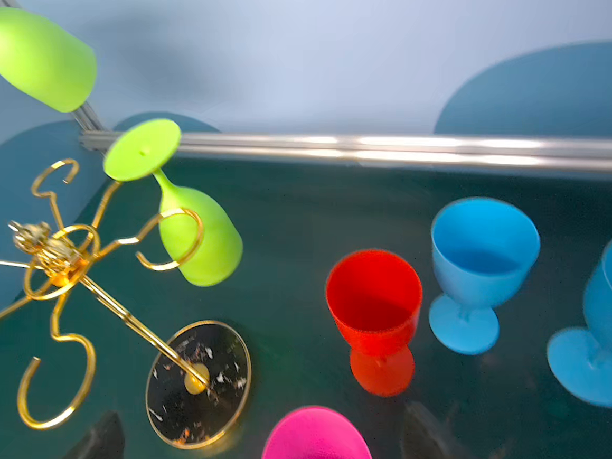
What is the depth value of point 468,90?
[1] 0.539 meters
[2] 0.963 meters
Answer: [1] 0.539 meters
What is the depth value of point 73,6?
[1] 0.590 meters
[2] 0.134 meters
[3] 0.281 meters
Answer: [1] 0.590 meters
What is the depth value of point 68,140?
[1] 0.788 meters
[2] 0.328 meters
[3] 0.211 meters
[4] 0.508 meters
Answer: [1] 0.788 meters
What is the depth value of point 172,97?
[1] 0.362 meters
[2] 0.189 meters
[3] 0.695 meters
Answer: [3] 0.695 meters
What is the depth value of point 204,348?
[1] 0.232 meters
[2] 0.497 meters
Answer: [2] 0.497 meters
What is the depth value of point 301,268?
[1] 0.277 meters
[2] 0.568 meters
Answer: [2] 0.568 meters
